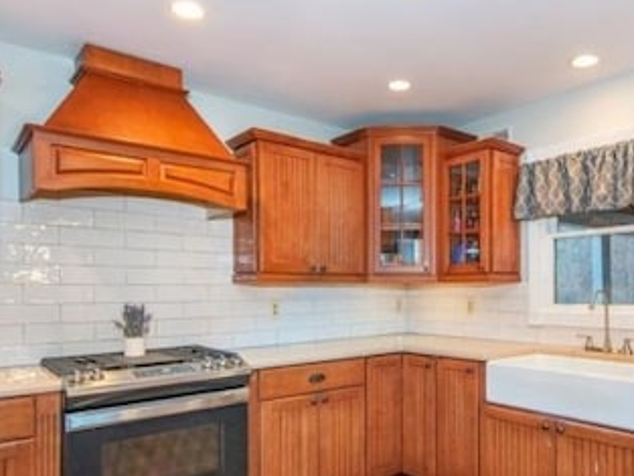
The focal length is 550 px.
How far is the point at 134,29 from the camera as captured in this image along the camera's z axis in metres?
2.74

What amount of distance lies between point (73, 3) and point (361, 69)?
137 cm

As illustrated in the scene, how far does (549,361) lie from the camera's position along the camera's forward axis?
2922 mm

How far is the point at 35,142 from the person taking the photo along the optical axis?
2.58 meters

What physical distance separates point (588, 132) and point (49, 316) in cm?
314

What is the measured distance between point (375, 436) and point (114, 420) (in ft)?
5.14

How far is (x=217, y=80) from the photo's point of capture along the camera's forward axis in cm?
335

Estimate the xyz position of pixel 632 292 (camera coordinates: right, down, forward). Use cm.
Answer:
(184, 32, 294)

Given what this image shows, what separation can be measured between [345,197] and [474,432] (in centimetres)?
168

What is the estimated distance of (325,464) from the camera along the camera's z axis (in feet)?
10.1

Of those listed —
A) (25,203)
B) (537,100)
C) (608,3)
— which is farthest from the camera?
(537,100)

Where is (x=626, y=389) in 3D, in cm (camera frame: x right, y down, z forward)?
(139, 68, 224)

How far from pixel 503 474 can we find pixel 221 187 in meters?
2.16

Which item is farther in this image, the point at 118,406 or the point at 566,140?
the point at 566,140

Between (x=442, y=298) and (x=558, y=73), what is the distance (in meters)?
1.77

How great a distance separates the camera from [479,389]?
2965mm

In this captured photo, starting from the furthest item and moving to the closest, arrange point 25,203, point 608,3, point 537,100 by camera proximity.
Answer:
point 537,100 > point 25,203 > point 608,3

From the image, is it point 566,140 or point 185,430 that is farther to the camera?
point 566,140

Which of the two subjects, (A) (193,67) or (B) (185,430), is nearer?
(B) (185,430)

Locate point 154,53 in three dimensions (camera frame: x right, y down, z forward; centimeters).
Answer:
(-79, -92, 300)

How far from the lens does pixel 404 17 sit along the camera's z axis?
2.48m

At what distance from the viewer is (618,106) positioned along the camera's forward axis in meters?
3.02

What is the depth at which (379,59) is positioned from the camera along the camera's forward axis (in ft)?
9.66
